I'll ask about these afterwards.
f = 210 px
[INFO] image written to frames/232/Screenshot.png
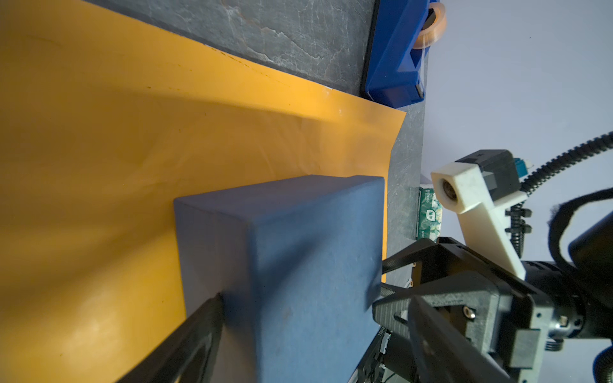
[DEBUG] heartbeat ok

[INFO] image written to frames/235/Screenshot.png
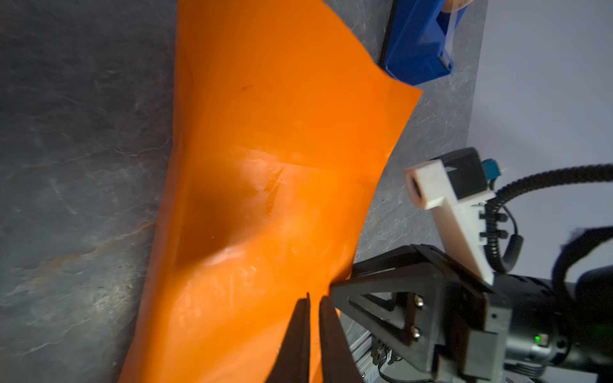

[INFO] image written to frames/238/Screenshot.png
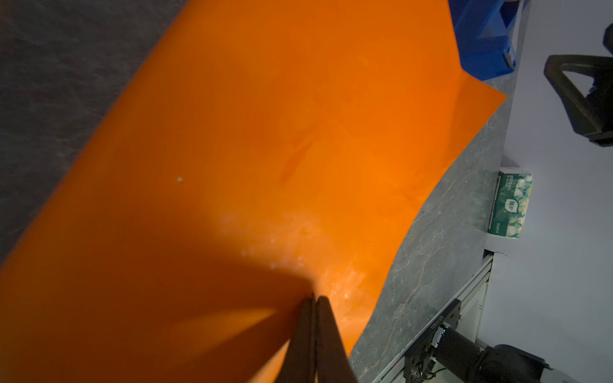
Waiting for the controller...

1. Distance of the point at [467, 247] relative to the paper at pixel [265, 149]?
52.9 centimeters
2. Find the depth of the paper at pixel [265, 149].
6.1 centimeters
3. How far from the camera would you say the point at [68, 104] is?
9.3 centimeters
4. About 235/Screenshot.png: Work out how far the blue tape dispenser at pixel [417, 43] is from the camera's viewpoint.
24.0 centimeters
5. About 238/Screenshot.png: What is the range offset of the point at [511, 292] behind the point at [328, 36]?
51.1 centimeters
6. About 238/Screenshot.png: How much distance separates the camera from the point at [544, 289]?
52.3 centimeters
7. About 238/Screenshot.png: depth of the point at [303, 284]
8.9 centimeters
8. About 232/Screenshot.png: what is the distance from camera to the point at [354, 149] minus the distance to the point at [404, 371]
-10.3 centimeters
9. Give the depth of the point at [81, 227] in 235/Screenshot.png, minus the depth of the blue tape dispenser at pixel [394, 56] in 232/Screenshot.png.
-12.9 centimeters
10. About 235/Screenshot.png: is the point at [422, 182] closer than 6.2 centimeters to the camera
no
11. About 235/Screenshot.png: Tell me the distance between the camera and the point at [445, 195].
15.2 centimeters
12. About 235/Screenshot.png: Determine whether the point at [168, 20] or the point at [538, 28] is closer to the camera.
the point at [168, 20]
